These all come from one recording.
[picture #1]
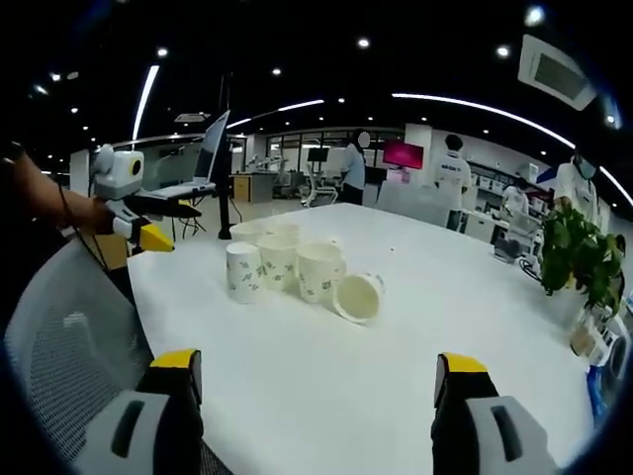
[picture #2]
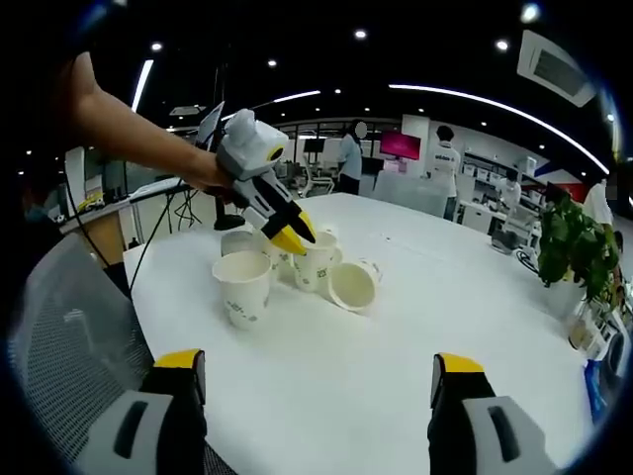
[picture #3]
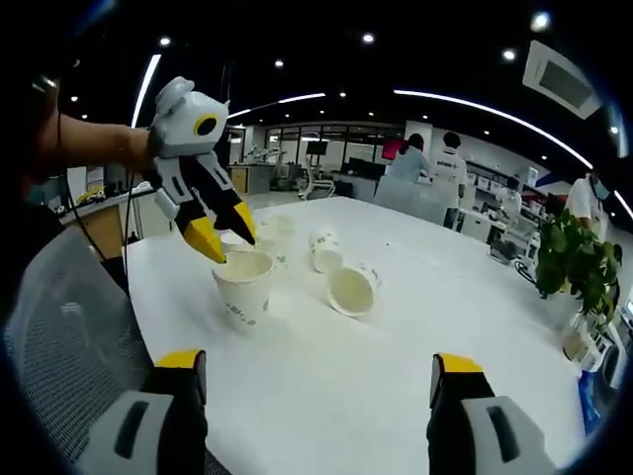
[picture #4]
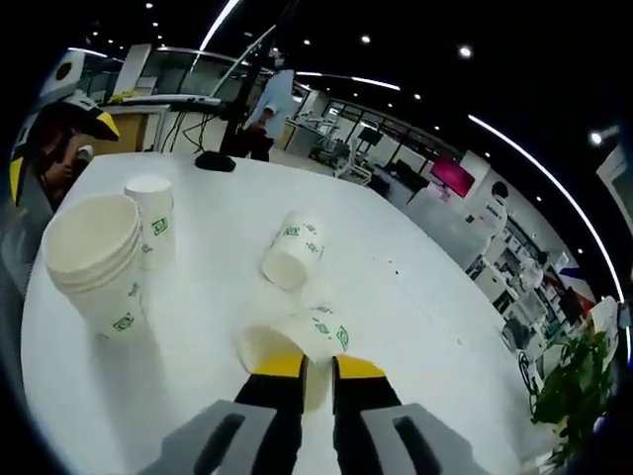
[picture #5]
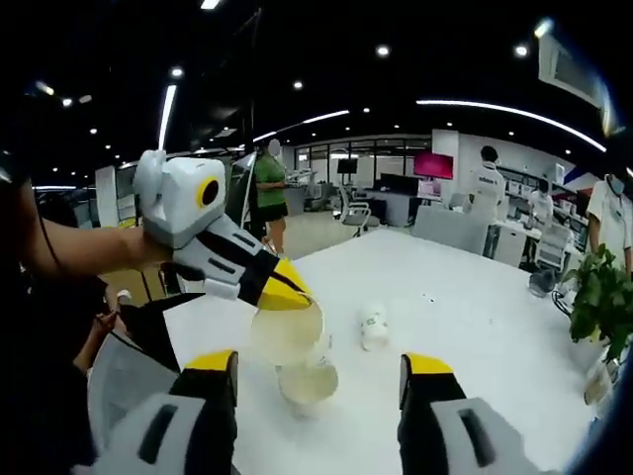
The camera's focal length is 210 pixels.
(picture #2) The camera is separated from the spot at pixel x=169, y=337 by 8.1 inches.
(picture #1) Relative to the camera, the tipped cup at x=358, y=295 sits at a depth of 11.5 inches.
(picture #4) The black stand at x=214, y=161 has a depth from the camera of 16.0 inches.
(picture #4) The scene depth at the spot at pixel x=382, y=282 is 14.1 inches.
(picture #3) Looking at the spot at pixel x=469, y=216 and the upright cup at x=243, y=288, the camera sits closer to the upright cup at x=243, y=288.
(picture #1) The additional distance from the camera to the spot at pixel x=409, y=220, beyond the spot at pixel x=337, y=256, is 29.9 inches.
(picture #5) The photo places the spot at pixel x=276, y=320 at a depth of 7.3 inches.
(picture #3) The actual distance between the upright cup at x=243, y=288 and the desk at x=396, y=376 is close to 8.0 inches.
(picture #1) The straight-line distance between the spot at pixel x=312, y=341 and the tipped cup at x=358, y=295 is 3.7 inches.
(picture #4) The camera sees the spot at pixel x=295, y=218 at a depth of 10.1 inches.
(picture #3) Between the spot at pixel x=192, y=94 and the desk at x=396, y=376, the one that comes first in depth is the spot at pixel x=192, y=94.
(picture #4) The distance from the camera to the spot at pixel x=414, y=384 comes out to 8.0 inches.
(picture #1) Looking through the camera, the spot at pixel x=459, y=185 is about 73.7 inches away.
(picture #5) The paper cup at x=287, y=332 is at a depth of 7.0 inches.
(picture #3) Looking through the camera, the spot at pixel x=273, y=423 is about 5.6 inches away.
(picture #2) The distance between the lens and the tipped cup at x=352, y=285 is 11.5 inches.
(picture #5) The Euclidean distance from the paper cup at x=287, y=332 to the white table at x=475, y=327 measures 19.8 inches.
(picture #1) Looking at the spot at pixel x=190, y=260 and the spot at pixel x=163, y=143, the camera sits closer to the spot at pixel x=190, y=260.
